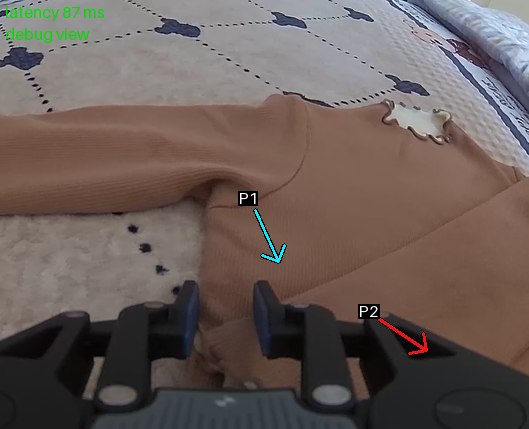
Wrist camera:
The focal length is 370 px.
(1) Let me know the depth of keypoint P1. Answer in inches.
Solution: 7.6in.
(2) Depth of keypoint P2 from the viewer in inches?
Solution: 3.2in.
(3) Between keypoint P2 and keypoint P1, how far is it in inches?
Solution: 4.6in.
